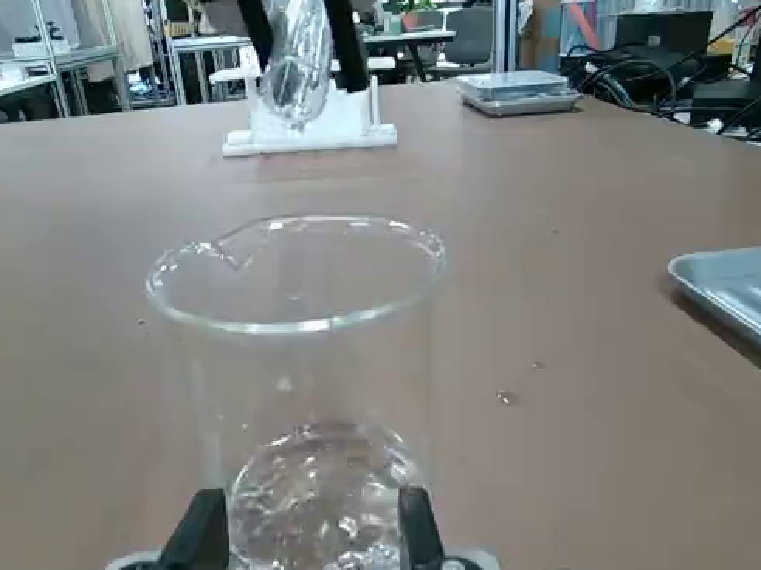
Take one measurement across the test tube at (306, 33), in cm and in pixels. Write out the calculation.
True span ≈ 2.8 cm
Endpoints: (275, 26), (331, 39)
Apparent span = √((331 - 275)² + (39 - 26)²) = 57 px
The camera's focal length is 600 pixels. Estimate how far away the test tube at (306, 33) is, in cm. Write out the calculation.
Distance = focal length × true span / apparent span = 600 × 2.8 / 57 = 29.5 cm
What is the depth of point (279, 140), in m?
0.75
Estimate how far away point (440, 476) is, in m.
0.22
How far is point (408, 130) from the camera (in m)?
0.82
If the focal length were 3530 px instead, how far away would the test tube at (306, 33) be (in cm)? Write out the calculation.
Distance = focal length × true span / apparent span = 3530 × 2.8 / 57 = 173.4 cm
